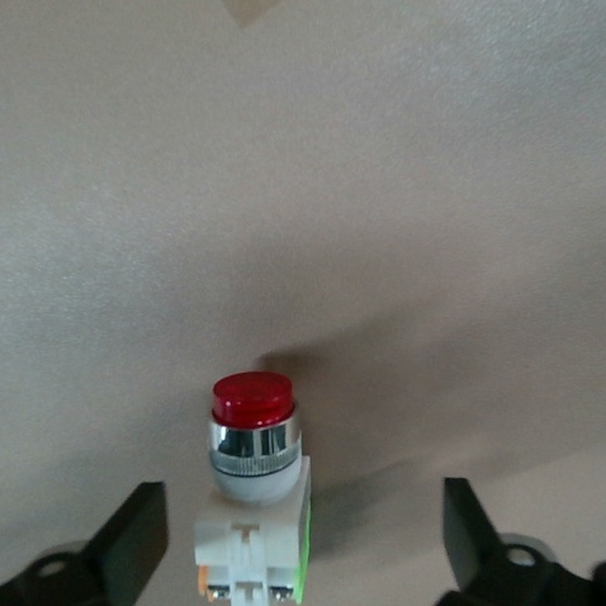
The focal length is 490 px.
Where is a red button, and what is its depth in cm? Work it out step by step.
Location: (252, 399)
Endpoints: (214, 400), (292, 400)
Size in the image = 292 − 214 = 78 px
Physical size ≈ 2.2 cm
Distance from the camera = focal length × physical size / size in the image = 490 × 2.2 / 78 = 13.8 cm
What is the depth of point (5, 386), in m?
0.165
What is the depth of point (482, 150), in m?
0.139
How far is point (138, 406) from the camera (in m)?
0.165
